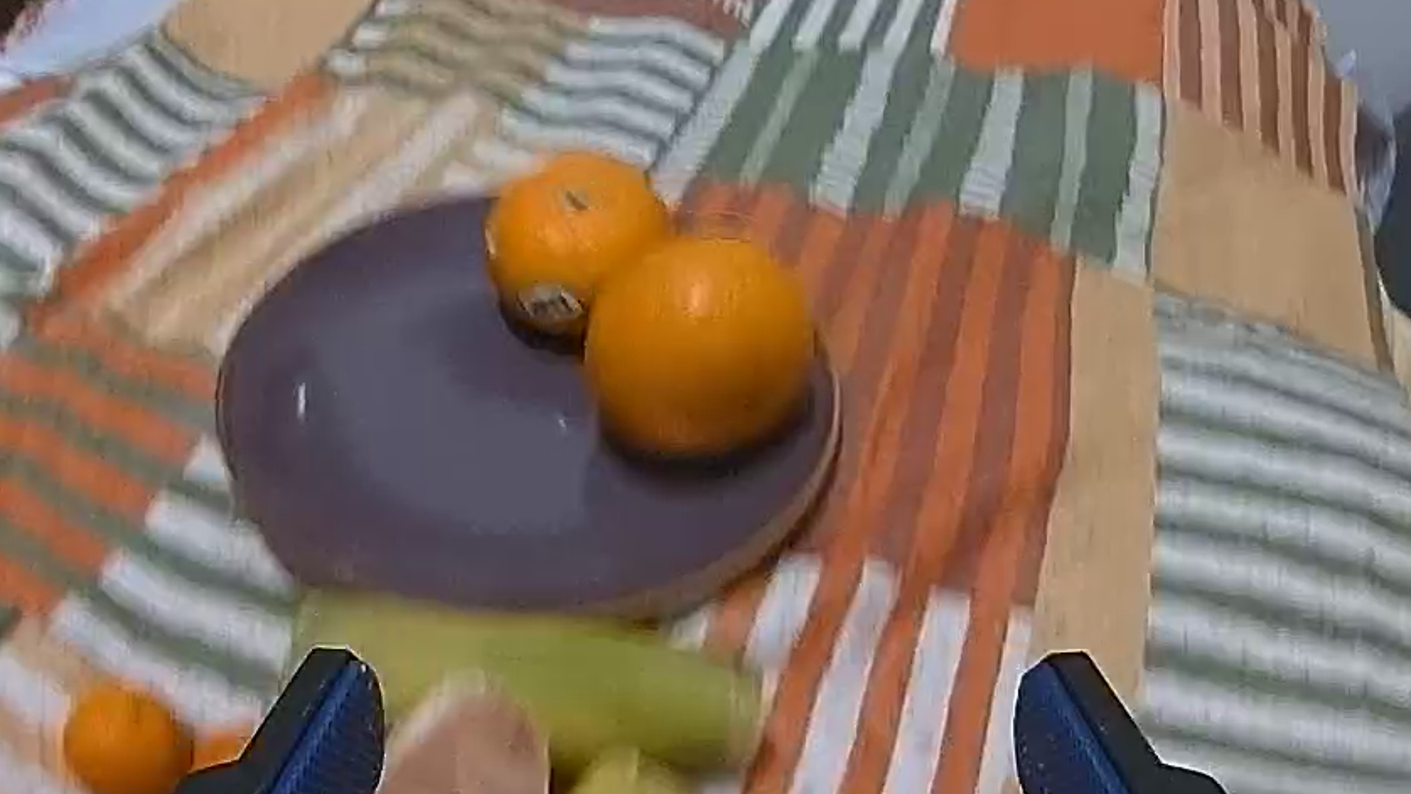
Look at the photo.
Edge to edge, the orange near 700,348 spans 6.4 cm.
From the viewpoint of this photo, the dark purple plate near 408,445 is 31.4 cm away.
The orange near 700,348 lies at a distance from the dark purple plate near 408,445 of about 10.0 cm.
The depth at the orange near 700,348 is 28.0 cm.
